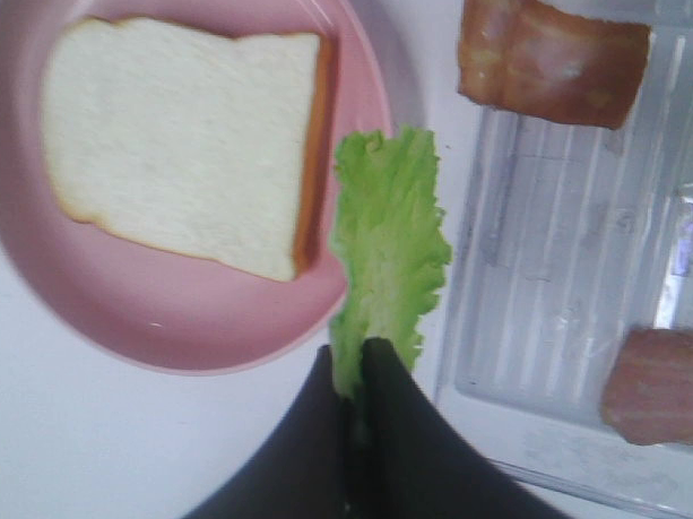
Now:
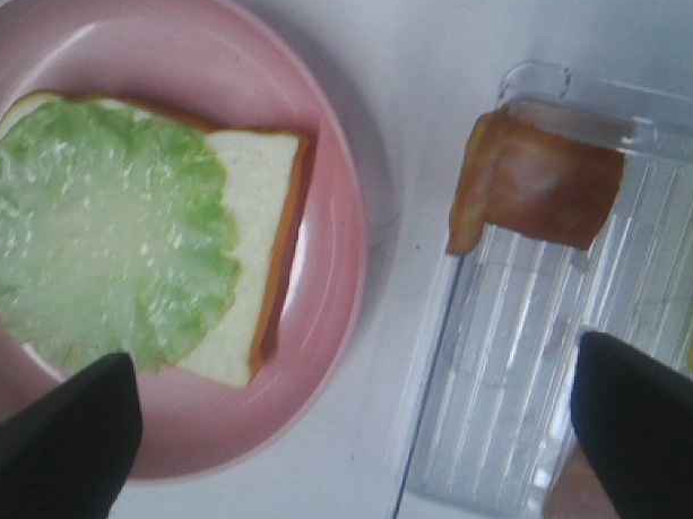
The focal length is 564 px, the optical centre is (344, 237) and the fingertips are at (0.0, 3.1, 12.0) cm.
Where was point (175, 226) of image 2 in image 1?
[212, 130]
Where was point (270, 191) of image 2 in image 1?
[297, 90]
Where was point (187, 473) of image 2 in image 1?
[221, 367]
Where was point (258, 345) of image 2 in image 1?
[300, 245]
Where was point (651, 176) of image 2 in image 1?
[681, 48]
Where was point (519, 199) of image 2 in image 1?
[545, 86]
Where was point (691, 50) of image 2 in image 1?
out of view
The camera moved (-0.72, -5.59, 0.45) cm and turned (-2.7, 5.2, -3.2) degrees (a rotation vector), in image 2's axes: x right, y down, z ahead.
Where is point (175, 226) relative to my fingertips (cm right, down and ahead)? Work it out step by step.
In image 1: (212, 130)
Lens distortion: small
With the camera's turn undone = (212, 130) rotated by (2.7, -5.2, 3.2) degrees = (162, 90)
Shift in y = 90 - 226 = -136 px
Pixels from centre = 90 - 237 = -147 px
Depth = (focal length * move down - pixels from centre * move ahead) / shift = (564 * (-5.59) - (-147) * 0.45) / (-136) = (-3152.76 - (-66.15)) / (-136) = -3086.61 / (-136) = 22.7 cm
Right of the camera = (x - centre x) * depth / focal length = (175 - 344) * 22.7 / 564 = -6.8 cm
Down from the camera = (y - centre y) * depth / focal length = (226 - 237) * 22.7 / 564 = -0.4 cm
Offset = (right, down, depth) - fingertips = (-6.8, -0.4, 22.7) - (0.0, 3.1, 12.0) = (-6.8, -3.5, 10.7) cm
If I closed now, would that point be between the fingertips? no
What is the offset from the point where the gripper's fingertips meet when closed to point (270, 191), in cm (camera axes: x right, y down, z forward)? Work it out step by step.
In image 1: (297, 90)
Lens distortion: small
With the camera's turn undone = (297, 90) rotated by (2.7, -5.2, 3.2) degrees = (253, 55)
Shift in y = 55 - 191 = -136 px
Pixels from centre = 55 - 237 = -182 px
Depth = (focal length * move down - pixels from centre * move ahead) / shift = (564 * (-5.59) - (-182) * 0.45) / (-136) = (-3152.76 - (-81.9)) / (-136) = -3070.86 / (-136) = 22.6 cm
Right of the camera = (x - centre x) * depth / focal length = (270 - 344) * 22.6 / 564 = -3.0 cm
Down from the camera = (y - centre y) * depth / focal length = (191 - 237) * 22.6 / 564 = -1.8 cm
Offset = (right, down, depth) - fingertips = (-3.0, -1.8, 22.6) - (0.0, 3.1, 12.0) = (-3.0, -4.9, 10.6) cm
If I closed now, would that point be between the fingertips? no
